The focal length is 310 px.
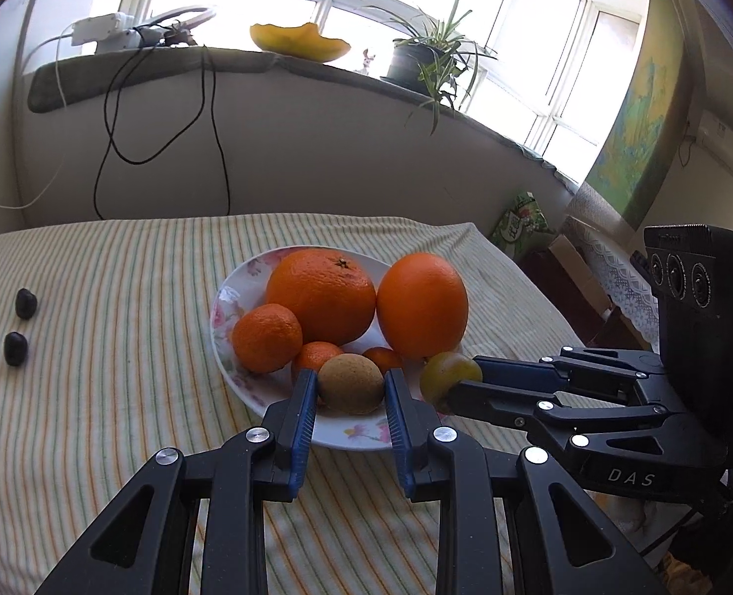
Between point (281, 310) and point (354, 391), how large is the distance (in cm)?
6.9

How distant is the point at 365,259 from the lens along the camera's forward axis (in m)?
0.270

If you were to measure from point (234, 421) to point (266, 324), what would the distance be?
0.064m

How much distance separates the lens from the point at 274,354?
14.9 centimetres

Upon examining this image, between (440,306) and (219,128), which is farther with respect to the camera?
(219,128)

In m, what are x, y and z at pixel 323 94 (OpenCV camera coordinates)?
(-0.066, -0.333, 0.415)

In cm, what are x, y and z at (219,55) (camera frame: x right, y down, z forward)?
(-20.6, -35.3, 29.7)

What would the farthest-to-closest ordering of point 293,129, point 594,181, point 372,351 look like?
1. point 594,181
2. point 293,129
3. point 372,351

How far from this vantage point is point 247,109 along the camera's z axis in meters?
0.379

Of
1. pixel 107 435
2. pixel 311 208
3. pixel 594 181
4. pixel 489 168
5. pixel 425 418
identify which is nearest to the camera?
pixel 425 418

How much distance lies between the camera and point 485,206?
0.776m

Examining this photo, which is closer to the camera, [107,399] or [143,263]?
[107,399]

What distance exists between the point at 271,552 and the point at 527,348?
1.002 feet

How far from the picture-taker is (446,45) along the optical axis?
432mm

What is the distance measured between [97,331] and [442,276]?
9.64 inches

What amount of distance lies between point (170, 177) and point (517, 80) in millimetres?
1851

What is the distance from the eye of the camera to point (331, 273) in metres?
0.183

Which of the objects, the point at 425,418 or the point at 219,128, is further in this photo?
the point at 219,128

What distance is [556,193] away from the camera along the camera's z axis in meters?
0.875

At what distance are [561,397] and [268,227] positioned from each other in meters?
0.366

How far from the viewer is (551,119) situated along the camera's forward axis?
1520 millimetres

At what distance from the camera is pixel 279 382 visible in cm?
16.7

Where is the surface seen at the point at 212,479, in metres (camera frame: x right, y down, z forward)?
(-0.039, 0.046, 0.060)
